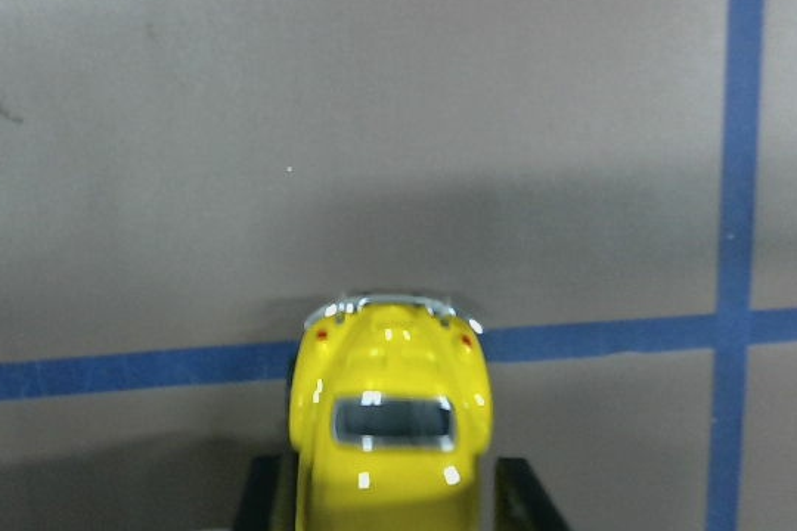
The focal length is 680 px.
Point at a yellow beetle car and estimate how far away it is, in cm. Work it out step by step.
Location: (391, 390)
Opposite edges: (294, 448), (486, 448)
Apparent span = 486 - 294 = 192 px
Actual span ≈ 4.3 cm
Depth = focal length × actual span / apparent span = 680 × 4.3 / 192 = 15.2 cm
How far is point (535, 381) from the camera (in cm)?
18.7
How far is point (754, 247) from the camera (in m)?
0.186
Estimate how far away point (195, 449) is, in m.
0.182
